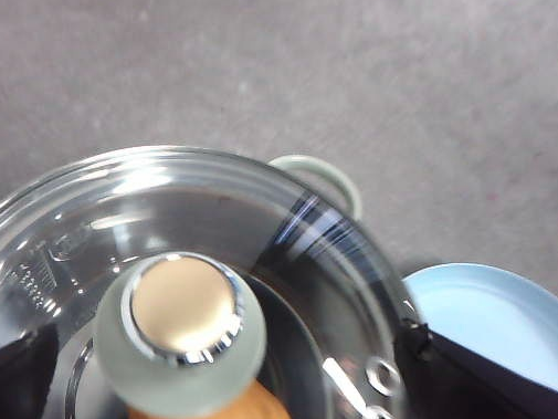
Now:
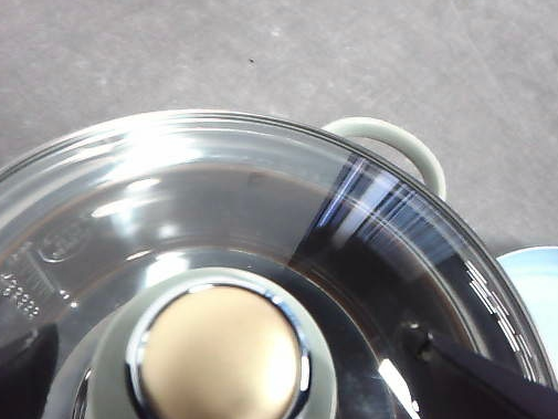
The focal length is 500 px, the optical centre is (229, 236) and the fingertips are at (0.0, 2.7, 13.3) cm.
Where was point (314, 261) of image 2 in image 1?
[270, 270]
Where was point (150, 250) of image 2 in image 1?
[137, 256]
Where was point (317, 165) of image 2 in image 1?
[263, 189]
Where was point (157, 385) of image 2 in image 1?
[143, 314]
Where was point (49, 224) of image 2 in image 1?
[57, 228]
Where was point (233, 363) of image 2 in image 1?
[191, 303]
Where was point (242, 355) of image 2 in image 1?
[197, 298]
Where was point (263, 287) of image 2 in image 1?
[218, 264]
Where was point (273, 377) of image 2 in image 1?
[217, 312]
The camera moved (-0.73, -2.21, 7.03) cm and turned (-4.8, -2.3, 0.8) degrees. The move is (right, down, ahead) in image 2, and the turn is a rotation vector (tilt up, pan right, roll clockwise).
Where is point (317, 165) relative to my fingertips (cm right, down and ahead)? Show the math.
Same point in image 1: (263, 189)
Lens distortion: small
Corrected for the turn = (263, 189) rotated by (4.8, 2.3, -0.8) degrees = (283, 145)
Parallax in x = 283 - 317 = -34 px
Pixels from centre = 283 - 229 = 54 px
Depth = (focal length * move right - pixels from centre * move ahead) / parallax = (500 * (-0.73) - 54 * 7.03) / (-34) = (-365 - 379.62) / (-34) = -744.62 / (-34) = 21.9 cm
Right of the camera = (x - centre x) * depth / focal length = (317 - 229) * 21.9 / 500 = 3.9 cm
Down from the camera = (y - centre y) * depth / focal length = (165 - 236) * 21.9 / 500 = -3.1 cm
Offset = (right, down, depth) - fingertips = (3.9, -3.1, 21.9) - (0.0, 2.7, 13.3) = (3.9, -5.8, 8.6) cm
Between the fingers? no
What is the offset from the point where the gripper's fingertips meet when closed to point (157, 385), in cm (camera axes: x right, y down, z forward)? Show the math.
Same point in image 1: (143, 314)
Lens distortion: small
Corrected for the turn = (143, 314) rotated by (4.8, 2.3, -0.8) degrees = (165, 272)
Parallax in y = 272 - 385 = -113 px
Pixels from centre = 272 - 236 = 36 px
Depth = (focal length * move down - pixels from centre * move ahead) / parallax = (500 * (-2.21) - 36 * 7.03) / (-113) = (-1105 - 253.08) / (-113) = -1358.08 / (-113) = 12.0 cm
Right of the camera = (x - centre x) * depth / focal length = (157 - 229) * 12.0 / 500 = -1.7 cm
Down from the camera = (y - centre y) * depth / focal length = (385 - 236) * 12.0 / 500 = 3.6 cm
Offset = (right, down, depth) - fingertips = (-1.7, 3.6, 12.0) - (0.0, 2.7, 13.3) = (-1.7, 0.9, -1.3) cm
Between the fingers? yes
